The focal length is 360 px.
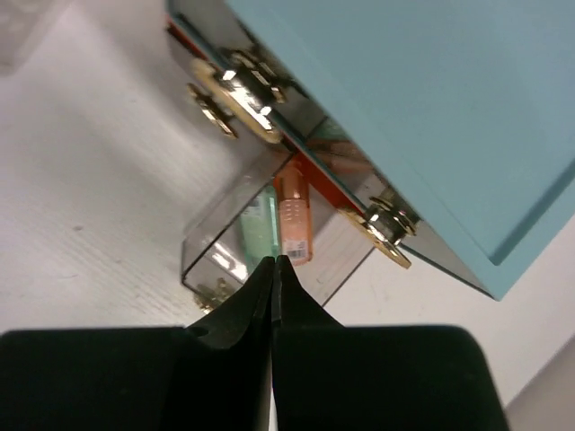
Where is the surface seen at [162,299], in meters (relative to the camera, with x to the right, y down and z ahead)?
(-0.090, 0.057, 0.249)

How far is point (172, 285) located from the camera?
0.249 metres

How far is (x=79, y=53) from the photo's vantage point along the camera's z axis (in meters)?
0.201

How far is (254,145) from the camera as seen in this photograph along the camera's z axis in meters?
0.242

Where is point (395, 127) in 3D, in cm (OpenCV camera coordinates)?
(3.2, -2.8, 10.8)

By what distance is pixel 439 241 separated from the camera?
0.128 metres

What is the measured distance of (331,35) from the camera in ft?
0.314

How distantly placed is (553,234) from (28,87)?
0.270m

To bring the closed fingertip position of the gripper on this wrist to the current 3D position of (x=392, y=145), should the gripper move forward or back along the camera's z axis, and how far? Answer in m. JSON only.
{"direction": "back", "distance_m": 0.041}

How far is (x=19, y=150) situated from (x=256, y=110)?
168 mm

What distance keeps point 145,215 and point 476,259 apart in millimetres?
194

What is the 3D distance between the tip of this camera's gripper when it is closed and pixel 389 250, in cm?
4.7

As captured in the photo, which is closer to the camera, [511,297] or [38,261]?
[38,261]

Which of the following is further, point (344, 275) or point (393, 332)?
point (344, 275)

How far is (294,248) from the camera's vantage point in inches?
9.58

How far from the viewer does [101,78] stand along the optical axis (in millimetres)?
207

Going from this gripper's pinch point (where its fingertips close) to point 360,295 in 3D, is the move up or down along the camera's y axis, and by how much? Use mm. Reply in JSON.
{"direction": "down", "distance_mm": 46}

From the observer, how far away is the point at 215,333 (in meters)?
0.073

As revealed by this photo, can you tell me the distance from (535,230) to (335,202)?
0.480ft

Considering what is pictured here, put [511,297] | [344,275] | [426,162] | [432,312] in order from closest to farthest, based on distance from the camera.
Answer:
1. [426,162]
2. [344,275]
3. [432,312]
4. [511,297]

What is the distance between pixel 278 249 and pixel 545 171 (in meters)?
0.158

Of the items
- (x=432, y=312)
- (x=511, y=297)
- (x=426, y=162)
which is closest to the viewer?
(x=426, y=162)

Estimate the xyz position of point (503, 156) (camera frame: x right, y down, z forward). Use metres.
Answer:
(0.075, -0.022, 0.123)

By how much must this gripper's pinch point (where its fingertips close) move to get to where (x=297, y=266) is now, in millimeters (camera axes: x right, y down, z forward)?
(12, 18, 124)

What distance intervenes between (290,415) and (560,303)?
460 millimetres

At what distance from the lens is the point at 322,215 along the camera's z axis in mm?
270
